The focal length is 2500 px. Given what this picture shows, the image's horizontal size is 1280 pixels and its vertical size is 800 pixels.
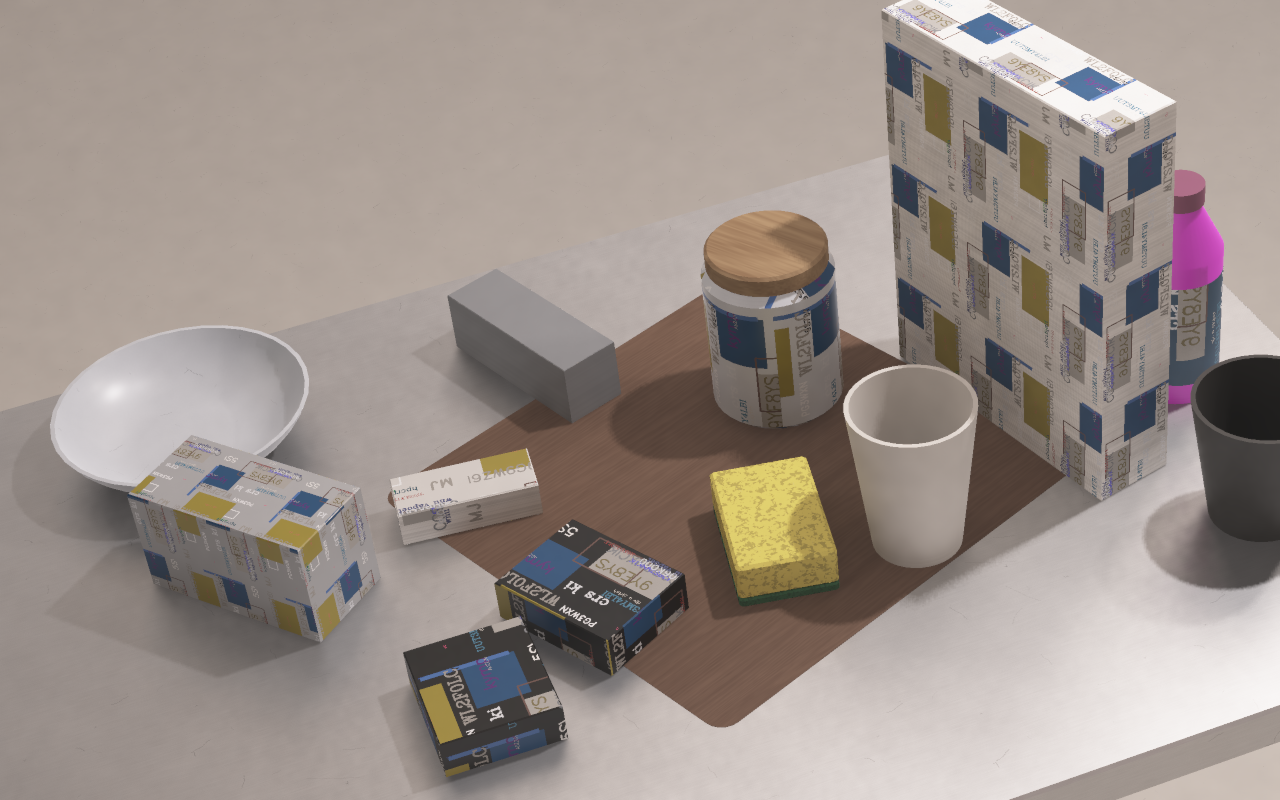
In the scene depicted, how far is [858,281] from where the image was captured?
1.761 metres

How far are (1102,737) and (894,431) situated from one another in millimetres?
239

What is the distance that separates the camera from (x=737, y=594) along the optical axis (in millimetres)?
1509

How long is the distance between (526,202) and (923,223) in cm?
174.6

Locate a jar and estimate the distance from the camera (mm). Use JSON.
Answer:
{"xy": [772, 319], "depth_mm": 1577}

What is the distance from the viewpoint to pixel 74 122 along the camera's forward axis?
11.780 feet

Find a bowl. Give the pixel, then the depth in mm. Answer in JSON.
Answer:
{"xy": [178, 401], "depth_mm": 1727}

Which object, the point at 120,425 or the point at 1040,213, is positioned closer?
the point at 1040,213

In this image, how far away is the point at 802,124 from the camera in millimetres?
3376

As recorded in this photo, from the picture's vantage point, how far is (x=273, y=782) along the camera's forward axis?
1.433m

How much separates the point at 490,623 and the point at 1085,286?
41.0 centimetres

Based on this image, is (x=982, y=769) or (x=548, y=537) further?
(x=548, y=537)

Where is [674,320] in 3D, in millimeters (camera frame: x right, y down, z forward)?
(24, -56, 1747)

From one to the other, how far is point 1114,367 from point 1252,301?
60.41 inches

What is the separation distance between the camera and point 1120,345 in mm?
1484

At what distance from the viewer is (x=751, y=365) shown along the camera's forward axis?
5.260 ft

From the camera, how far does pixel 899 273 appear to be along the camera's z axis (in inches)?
64.57

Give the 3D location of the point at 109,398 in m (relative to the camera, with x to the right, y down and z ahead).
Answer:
(-0.364, -0.001, 1.715)

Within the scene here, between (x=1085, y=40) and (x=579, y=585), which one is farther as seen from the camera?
(x=1085, y=40)
